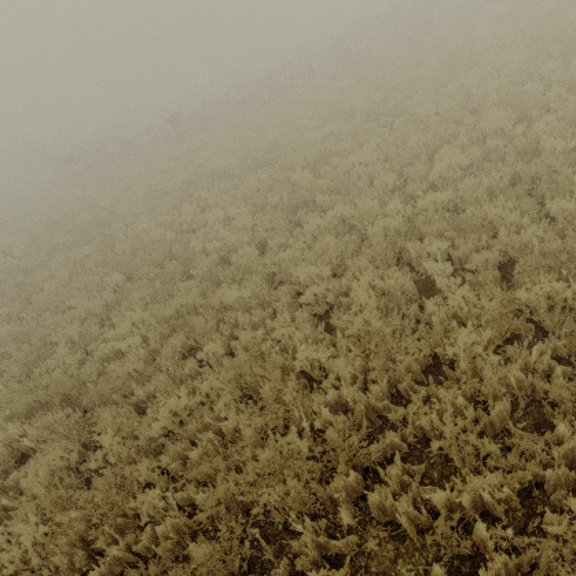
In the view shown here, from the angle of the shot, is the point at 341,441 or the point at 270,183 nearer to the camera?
the point at 341,441

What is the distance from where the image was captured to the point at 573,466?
3326mm

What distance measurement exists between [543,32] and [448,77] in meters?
3.38

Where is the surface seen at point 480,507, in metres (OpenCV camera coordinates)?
(1.59, 1.81, 3.39)

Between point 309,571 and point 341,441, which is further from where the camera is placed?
point 341,441

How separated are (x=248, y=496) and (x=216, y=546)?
25.7 inches

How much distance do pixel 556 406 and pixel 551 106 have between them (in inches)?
310

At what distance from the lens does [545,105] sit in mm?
9512

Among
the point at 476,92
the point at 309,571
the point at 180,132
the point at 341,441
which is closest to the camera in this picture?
the point at 309,571

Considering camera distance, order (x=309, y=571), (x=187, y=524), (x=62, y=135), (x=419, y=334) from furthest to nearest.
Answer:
1. (x=62, y=135)
2. (x=419, y=334)
3. (x=187, y=524)
4. (x=309, y=571)

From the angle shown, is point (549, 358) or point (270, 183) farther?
point (270, 183)

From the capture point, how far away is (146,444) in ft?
18.6

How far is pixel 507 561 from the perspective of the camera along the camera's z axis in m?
2.81

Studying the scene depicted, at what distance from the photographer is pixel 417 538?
3.46m

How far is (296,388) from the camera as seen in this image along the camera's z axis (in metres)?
4.73

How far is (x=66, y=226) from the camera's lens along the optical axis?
1738 cm

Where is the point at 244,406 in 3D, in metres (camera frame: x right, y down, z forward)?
(-0.51, 1.43, 5.27)

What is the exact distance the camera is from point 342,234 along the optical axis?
8.37 m

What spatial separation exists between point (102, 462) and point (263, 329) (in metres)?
2.66

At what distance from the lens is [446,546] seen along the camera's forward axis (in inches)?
124

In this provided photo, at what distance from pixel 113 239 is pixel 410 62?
44.6ft

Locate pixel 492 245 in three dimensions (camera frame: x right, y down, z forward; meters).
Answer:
(2.94, -0.60, 6.08)

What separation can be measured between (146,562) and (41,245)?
14.9m
